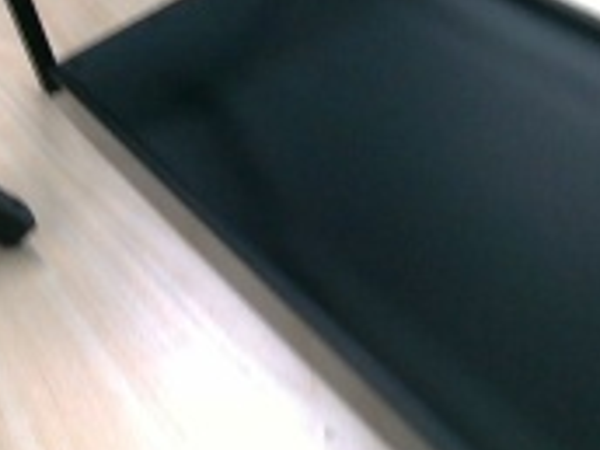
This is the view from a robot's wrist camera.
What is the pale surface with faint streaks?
It looks like a light wood-style floor.
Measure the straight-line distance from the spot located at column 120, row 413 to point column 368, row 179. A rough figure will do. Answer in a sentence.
That's roughly 12 cm.
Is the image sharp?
No, the image is quite blurry.
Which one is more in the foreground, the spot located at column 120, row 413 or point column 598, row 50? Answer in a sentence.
I'd say the spot located at column 120, row 413.
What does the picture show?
A blurry, tilted view of a large, dark, flat surface with a thin edge above a pale wood-look floor, with a black post at the upper left and part of a dark object at the left edge.
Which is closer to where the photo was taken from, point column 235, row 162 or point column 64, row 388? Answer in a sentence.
I'd say point column 64, row 388.
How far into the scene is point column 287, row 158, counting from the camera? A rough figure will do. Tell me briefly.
Close to 29 cm.
